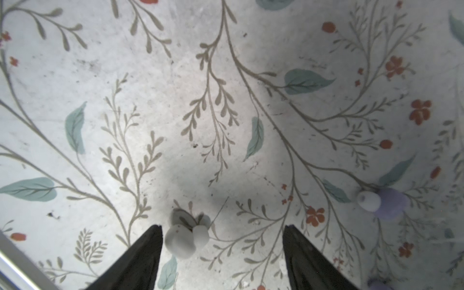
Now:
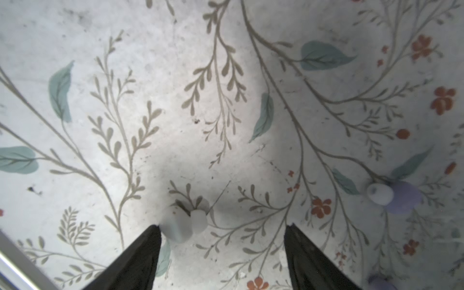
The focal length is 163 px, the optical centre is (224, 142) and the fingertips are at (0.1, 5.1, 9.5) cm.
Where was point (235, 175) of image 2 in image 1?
[232, 191]
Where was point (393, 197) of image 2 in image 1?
[381, 203]
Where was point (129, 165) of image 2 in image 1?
[136, 188]
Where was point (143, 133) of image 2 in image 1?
[148, 159]
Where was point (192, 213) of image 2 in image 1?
[194, 229]
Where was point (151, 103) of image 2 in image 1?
[154, 132]
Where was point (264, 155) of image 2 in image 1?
[258, 172]
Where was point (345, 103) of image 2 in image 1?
[329, 120]
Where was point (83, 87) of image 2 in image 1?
[94, 123]
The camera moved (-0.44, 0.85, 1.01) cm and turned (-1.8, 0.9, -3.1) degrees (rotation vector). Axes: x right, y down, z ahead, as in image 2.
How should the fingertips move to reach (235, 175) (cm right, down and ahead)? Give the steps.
In image 1: (232, 191)
Lens distortion: small, but non-square pixels can throw off triangulation
Depth ≈ 9.8 cm
Right of the camera ≈ 0.6 cm
Down from the camera ≈ 1.8 cm
From the fingertips = (right, down, depth) − fingertips = (0.6, 1.8, 9.8) − (0.1, 5.1, 9.5) = (0.5, -3.3, 0.3) cm
Between the fingers? no
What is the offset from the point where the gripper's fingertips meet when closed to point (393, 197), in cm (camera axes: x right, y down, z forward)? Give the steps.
In image 1: (381, 203)
Lens distortion: small
Corrected for the turn = (381, 203) rotated by (1.8, -0.9, 3.1) degrees = (371, 204)
Parallax in x = 371 − 393 = -22 px
Pixels from centre = 371 − 224 = 147 px
Depth = (focal length × move right − pixels from centre × move ahead) / parallax = (163 × (-0.44) − 147 × 1.01) / (-22) = (-71.72 − 148.47) / (-22) = -220.19 / (-22) = 10.0 cm
Right of the camera ≈ 10.4 cm
Down from the camera ≈ 3.1 cm
From the fingertips = (right, down, depth) − fingertips = (10.4, 3.1, 10.0) − (0.1, 5.1, 9.5) = (10.3, -2.0, 0.5) cm
Between the fingers? no
